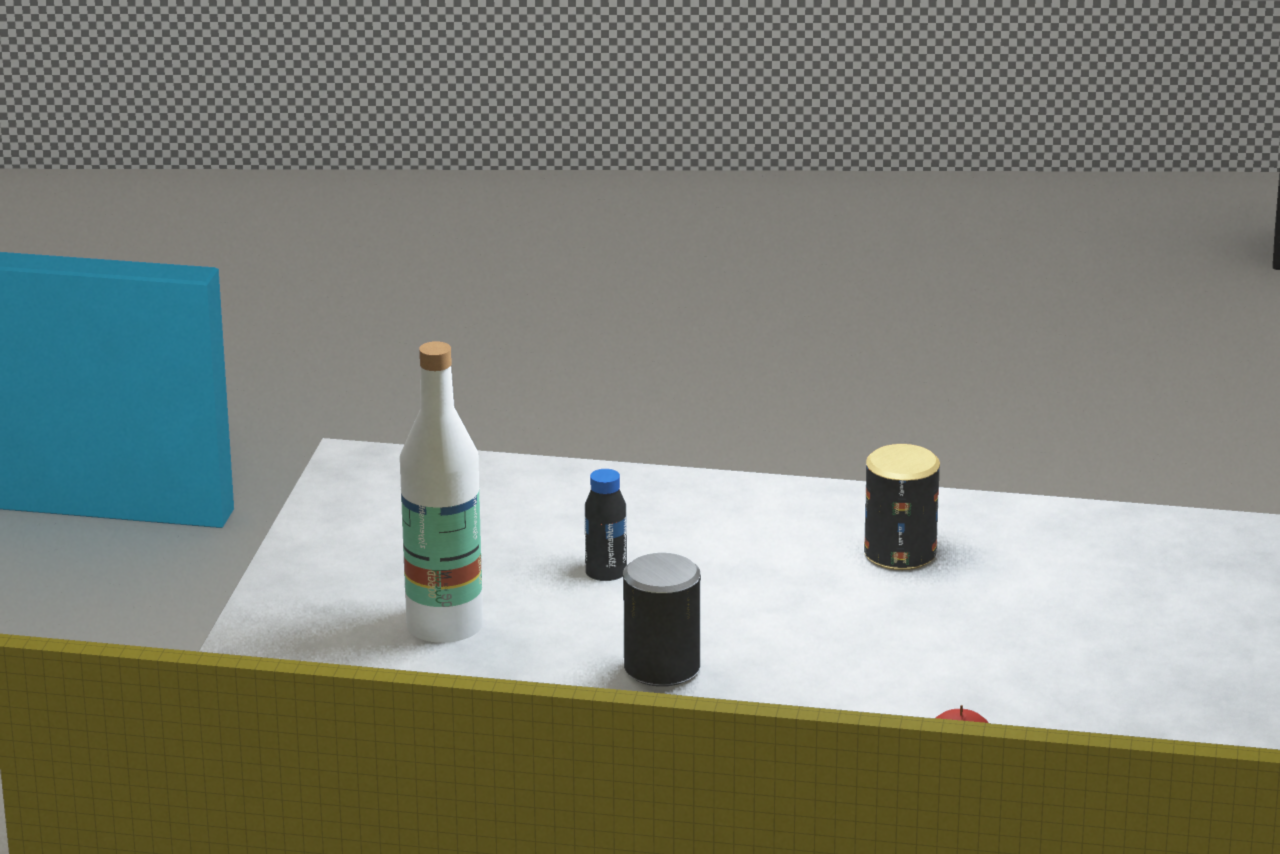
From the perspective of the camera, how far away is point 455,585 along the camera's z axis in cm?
344.2

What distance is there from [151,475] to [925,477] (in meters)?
1.792

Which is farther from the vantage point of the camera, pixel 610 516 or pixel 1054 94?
pixel 1054 94

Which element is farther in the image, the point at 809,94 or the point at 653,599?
the point at 809,94

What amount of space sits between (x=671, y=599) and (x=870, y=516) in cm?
32.1

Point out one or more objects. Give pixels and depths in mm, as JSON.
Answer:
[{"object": "bottle", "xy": [605, 527], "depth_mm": 3548}]

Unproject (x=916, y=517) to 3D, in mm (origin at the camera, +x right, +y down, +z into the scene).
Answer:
(278, 91, 3563)

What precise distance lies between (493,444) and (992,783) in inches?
101.68

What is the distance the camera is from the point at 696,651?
3.392m

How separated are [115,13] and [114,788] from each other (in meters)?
3.388

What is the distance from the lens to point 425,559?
342.9 cm

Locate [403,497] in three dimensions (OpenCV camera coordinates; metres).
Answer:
(-0.228, 0.068, 3.420)

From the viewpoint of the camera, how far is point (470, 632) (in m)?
3.475

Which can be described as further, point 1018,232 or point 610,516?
point 1018,232

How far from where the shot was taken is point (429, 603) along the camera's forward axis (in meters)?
3.450

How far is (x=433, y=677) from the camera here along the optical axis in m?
2.844

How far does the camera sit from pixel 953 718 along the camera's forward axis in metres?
3.223

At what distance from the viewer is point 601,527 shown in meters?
3.548
